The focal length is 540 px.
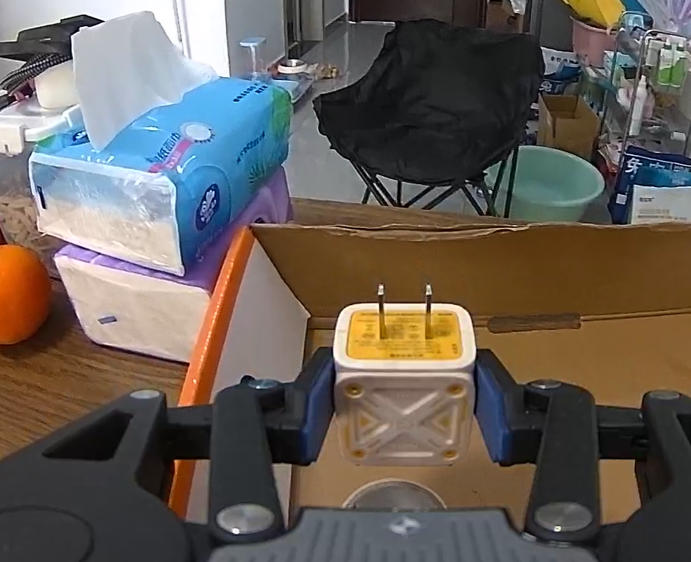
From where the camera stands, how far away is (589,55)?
212.8 cm

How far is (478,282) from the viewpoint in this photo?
0.294 meters

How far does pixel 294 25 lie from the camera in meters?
3.235

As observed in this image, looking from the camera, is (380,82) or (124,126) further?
(380,82)

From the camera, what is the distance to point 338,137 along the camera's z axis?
4.440ft

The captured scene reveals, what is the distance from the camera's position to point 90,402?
0.274 metres

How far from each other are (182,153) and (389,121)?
1.272 meters

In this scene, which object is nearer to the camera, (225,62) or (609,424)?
(609,424)

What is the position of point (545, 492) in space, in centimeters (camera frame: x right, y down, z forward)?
(2.6, 2.9, 6.6)

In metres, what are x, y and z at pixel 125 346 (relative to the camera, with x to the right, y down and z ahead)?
(-0.129, 0.040, 0.300)

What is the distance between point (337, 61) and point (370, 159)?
2161 mm

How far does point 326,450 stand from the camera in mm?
250

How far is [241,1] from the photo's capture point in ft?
8.025

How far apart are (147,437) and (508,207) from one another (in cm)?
165.8

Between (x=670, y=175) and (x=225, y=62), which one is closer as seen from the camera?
(x=670, y=175)

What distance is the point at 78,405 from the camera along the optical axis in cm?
27.2

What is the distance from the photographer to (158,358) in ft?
0.991

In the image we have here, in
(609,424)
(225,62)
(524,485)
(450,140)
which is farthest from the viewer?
(225,62)

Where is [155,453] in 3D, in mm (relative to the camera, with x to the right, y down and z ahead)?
(-32, 29, 85)

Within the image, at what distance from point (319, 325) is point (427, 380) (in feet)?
0.630

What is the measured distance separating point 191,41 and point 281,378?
2.586 meters

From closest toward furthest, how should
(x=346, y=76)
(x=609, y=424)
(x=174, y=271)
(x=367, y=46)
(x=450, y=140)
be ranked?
(x=609, y=424)
(x=174, y=271)
(x=450, y=140)
(x=346, y=76)
(x=367, y=46)

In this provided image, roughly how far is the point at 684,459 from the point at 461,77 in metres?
1.487
